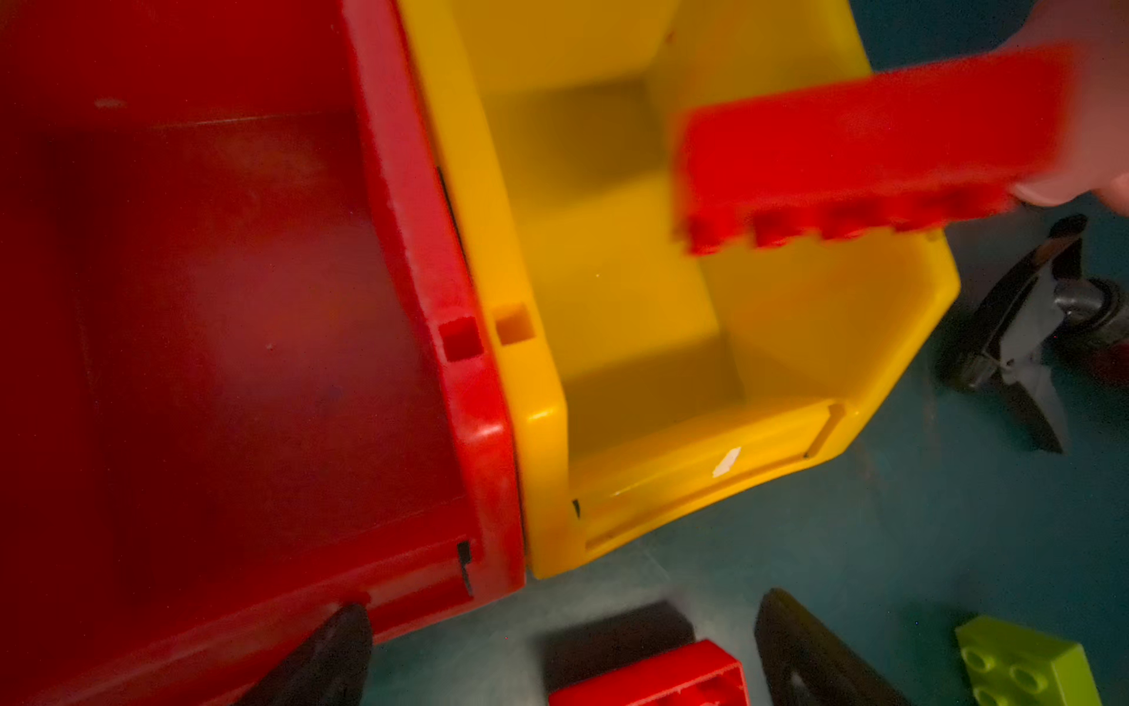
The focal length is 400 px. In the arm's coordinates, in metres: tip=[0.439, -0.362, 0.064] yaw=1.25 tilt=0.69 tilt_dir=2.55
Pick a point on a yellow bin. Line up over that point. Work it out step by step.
Yellow bin: pixel (691, 378)
Where the gripper would land: (525, 555)
Error right in the image ~ 0.067 m
Error up in the image ~ 0.060 m
Image right, in the arm's axes = (cos(yaw), sin(yaw)) = (cos(1.25), sin(1.25)) = (0.315, 0.949)
Image up, in the arm's axes = (-sin(yaw), cos(yaw)) = (-0.949, 0.315)
Move = error right * image right + error up * image up = 0.067 * (0.315, 0.949) + 0.060 * (-0.949, 0.315) = (-0.036, 0.082) m
Goal = tip + move = (0.439, -0.362) + (-0.036, 0.082) = (0.403, -0.280) m
Length of the move = sqrt((-0.036)**2 + 0.082**2) = 0.090 m
Lined up already (within 0.02 m)? 0.090 >= 0.02, so no
